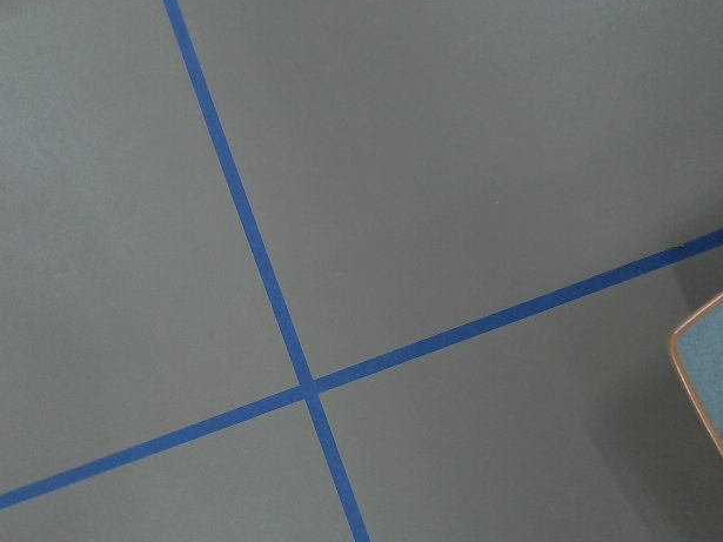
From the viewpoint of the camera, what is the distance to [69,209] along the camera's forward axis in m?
0.407

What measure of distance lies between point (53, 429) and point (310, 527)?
0.203 metres

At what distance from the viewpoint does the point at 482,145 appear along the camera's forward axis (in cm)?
38.0

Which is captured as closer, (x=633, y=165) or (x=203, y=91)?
(x=633, y=165)

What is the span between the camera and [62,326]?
403 mm

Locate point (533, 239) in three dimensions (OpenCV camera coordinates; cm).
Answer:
(11.7, -2.2, 37.4)

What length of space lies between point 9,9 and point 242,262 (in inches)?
10.85

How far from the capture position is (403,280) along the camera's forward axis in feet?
1.250

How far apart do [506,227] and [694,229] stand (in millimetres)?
123

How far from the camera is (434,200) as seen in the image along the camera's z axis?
38.2cm

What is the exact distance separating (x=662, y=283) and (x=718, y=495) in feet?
0.464

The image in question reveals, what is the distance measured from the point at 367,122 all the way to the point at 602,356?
8.95 inches

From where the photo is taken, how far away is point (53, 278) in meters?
0.406

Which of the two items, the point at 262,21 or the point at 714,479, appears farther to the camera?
the point at 262,21

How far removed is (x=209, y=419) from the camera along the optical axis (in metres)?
0.389

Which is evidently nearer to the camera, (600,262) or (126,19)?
(600,262)

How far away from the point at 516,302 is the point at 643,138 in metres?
0.140

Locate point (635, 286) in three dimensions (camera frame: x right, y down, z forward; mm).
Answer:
(183, 10, 366)

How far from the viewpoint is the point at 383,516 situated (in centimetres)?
37.4

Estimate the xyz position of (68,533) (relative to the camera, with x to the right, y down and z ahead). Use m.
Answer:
(-0.214, 0.192, 0.395)

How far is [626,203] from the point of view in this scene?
0.369 meters
